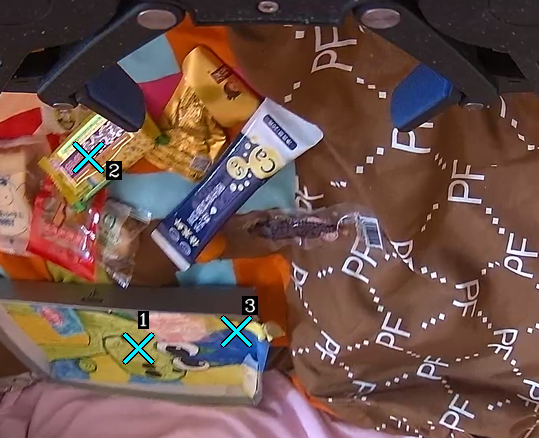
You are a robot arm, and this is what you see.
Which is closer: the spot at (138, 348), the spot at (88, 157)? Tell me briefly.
The spot at (88, 157) is closer.

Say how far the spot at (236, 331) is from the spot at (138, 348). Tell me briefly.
They're about 6.1 inches apart.

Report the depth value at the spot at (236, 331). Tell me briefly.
Close to 16.3 inches.

